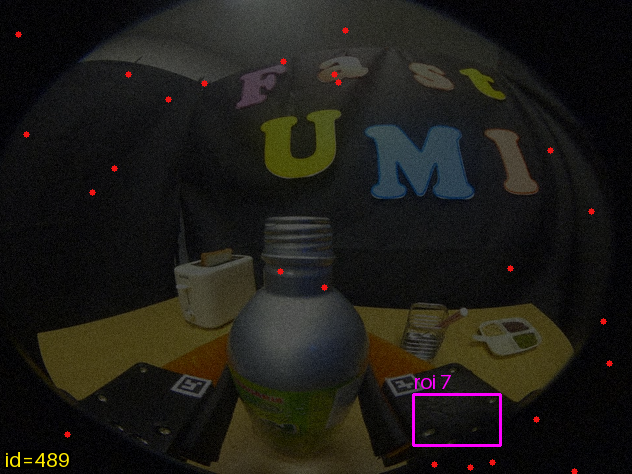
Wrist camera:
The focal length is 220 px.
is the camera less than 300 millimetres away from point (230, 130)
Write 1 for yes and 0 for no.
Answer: 0
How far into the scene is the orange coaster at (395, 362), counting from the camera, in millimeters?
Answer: ~88 millimetres
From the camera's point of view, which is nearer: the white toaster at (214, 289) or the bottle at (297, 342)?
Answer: The bottle
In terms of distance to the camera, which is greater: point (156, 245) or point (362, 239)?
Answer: Point (156, 245)
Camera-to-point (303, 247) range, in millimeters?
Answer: ~79 millimetres
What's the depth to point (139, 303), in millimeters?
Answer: ~679 millimetres
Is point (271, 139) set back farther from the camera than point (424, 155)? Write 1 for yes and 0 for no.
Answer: 1
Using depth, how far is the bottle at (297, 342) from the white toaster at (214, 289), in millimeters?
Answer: ~397 millimetres
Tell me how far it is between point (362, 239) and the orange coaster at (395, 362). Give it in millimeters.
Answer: ~545 millimetres
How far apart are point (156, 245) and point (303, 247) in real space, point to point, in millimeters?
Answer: ~1007 millimetres
